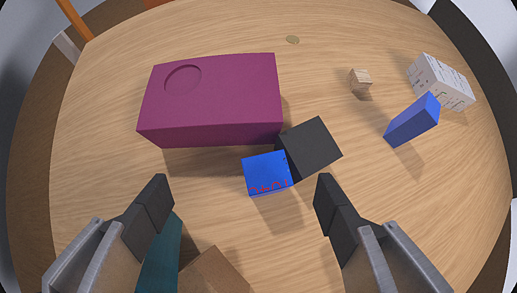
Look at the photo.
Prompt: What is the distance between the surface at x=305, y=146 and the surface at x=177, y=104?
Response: 0.129 m

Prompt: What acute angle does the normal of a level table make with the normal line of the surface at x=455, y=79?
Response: 0 deg

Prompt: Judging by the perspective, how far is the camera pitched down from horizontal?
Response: 72 deg

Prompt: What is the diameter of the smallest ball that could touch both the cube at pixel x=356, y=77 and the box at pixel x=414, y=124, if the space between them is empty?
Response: 0.060 m

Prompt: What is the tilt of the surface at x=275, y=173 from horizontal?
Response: 0 deg

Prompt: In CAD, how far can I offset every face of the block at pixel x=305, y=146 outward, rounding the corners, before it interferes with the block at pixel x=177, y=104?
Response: 0.004 m

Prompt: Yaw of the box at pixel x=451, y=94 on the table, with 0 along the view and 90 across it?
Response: 89 deg

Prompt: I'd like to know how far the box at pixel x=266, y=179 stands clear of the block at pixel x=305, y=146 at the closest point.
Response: 0.007 m

